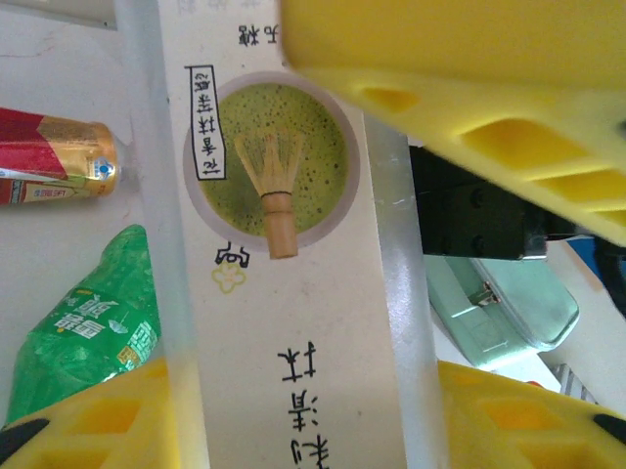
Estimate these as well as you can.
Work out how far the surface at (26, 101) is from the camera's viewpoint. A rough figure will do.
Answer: 13 in.
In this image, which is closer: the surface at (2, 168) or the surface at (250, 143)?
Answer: The surface at (250, 143).
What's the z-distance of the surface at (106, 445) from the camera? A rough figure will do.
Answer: 2 in.
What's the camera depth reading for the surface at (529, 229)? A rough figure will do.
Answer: 4 in.
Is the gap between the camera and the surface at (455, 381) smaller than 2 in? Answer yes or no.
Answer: No.
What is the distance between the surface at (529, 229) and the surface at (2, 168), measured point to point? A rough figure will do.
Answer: 11 in.
